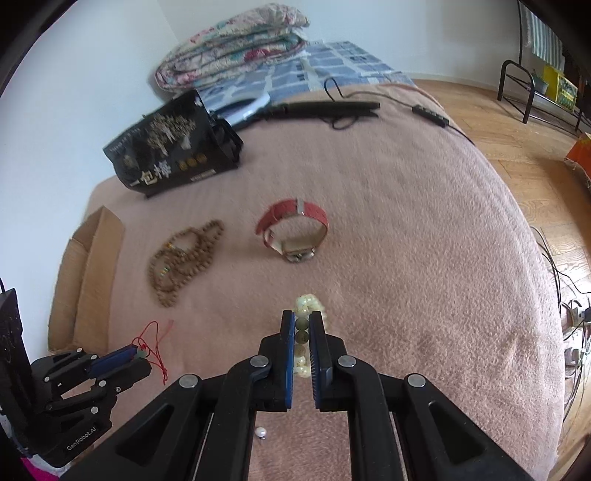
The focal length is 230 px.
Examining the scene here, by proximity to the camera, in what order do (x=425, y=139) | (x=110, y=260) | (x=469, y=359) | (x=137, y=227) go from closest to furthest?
(x=469, y=359) → (x=425, y=139) → (x=110, y=260) → (x=137, y=227)

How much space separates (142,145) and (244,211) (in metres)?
0.227

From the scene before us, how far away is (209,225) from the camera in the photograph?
26.9cm

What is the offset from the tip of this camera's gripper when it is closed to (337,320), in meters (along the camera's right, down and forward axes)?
(0.032, 0.016, 0.053)

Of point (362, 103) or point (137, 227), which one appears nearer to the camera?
point (362, 103)

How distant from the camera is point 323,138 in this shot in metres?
0.313

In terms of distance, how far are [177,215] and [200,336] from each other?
7.70 inches

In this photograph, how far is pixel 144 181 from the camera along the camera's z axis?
1.083ft

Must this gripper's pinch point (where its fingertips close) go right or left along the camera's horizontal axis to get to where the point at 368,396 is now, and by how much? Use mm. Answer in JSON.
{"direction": "right", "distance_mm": 19}

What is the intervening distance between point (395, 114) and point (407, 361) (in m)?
0.376

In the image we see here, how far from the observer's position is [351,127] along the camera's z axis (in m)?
0.314

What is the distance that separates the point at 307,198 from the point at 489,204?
22.4cm

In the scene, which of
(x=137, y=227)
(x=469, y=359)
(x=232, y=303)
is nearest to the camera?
(x=469, y=359)

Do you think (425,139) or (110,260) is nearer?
(425,139)

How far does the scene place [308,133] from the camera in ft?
1.080

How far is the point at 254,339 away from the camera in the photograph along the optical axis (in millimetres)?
191

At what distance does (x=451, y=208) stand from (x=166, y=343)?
0.345 meters

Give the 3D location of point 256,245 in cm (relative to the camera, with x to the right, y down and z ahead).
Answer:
(-4.4, -1.3, 23.9)

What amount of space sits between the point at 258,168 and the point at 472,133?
3.502 feet

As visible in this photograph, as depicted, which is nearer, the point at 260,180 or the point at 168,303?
the point at 168,303

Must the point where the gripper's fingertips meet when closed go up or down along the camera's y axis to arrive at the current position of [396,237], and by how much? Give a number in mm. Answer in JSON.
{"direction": "up", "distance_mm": 55}

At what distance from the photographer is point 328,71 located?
53.7 cm

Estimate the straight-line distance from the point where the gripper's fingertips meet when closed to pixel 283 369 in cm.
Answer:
5.7

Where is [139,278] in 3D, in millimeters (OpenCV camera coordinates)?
(-227, 30, 267)

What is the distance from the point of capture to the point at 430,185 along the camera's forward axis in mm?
222

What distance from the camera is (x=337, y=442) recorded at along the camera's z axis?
0.434 feet

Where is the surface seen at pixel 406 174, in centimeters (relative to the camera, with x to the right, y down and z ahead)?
(13.1, -10.0, 23.9)
